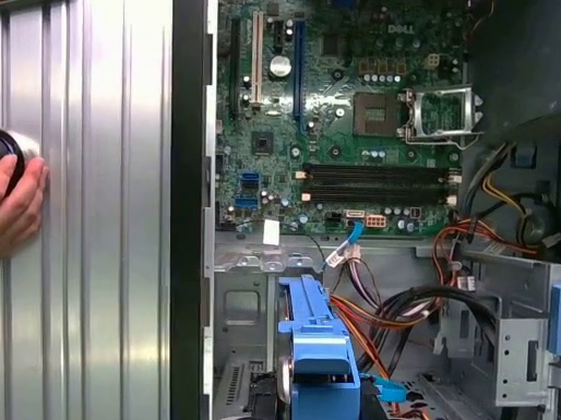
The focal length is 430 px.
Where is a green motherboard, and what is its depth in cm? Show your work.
Position in the image: (317, 157)
Endpoints: (336, 232), (342, 10)
Span in pixels = sqrt((342 - 336)^2 + (232 - 10)^2) = 222 px
True span: about 21.8 cm
Depth = focal length * true span / span in pixels = 430 * 21.8 / 222 = 42.2 cm
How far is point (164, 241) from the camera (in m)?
0.440
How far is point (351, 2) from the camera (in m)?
0.418
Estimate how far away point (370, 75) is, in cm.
42.3
